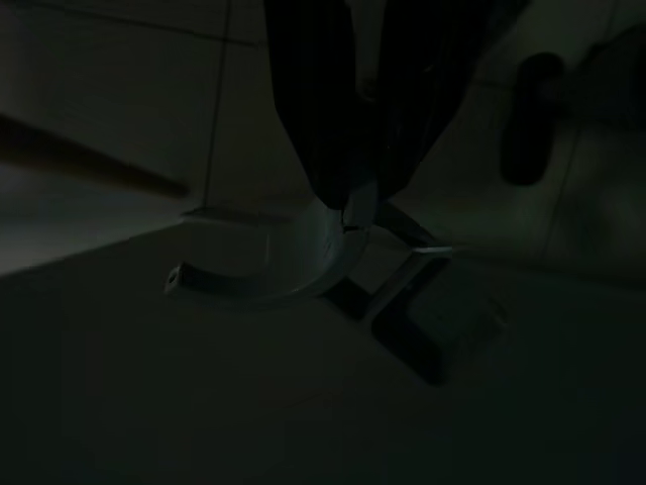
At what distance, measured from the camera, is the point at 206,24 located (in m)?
0.58

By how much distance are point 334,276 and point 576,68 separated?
2.087ft

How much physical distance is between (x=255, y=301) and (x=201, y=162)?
1.792 ft

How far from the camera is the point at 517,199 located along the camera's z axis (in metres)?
0.59

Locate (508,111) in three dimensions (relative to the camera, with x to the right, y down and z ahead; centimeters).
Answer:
(26.8, -20.0, 57.6)

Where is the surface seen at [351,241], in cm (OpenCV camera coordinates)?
(0.7, -0.2, 9.8)

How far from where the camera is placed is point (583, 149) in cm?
59.2

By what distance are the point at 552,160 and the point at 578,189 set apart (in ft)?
0.21

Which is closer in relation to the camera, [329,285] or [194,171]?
[329,285]

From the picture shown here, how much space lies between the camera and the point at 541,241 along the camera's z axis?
0.59 m

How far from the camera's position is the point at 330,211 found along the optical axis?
108 mm

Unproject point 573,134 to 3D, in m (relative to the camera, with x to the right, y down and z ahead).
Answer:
(0.370, -0.169, 0.586)

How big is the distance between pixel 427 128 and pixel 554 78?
59.9 cm

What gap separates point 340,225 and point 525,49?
0.61 metres

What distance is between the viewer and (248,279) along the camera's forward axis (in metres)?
0.12

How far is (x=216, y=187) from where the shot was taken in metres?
0.62

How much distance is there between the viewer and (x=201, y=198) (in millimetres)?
626

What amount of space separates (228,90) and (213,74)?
3.2cm

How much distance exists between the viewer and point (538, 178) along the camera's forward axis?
0.58 metres
